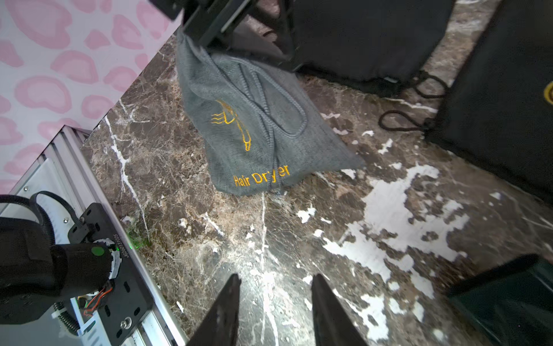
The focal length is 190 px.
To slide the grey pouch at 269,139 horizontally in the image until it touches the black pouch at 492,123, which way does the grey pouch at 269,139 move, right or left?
right
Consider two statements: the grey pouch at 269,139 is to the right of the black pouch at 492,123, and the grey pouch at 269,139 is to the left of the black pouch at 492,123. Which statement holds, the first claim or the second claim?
the second claim
